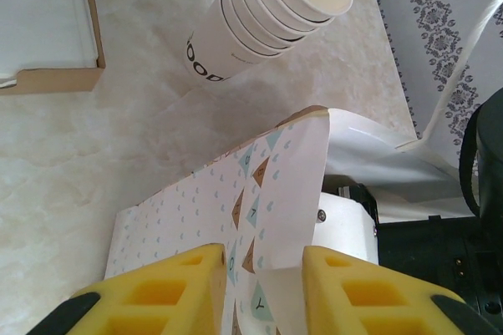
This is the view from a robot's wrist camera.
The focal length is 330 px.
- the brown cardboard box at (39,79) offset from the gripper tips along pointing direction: 7 in
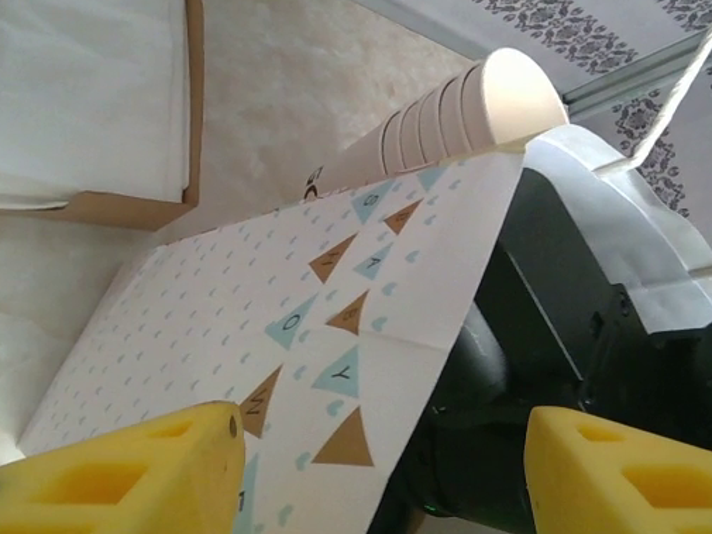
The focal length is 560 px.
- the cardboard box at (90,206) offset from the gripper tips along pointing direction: 8 in
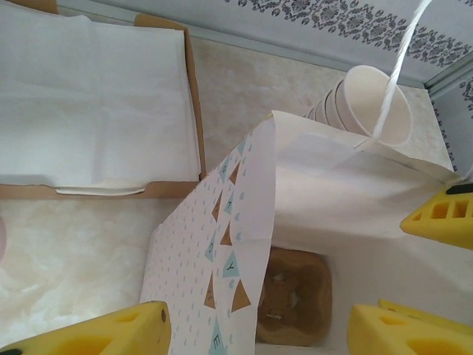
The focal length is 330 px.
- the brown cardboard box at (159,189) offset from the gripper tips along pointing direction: 10 in
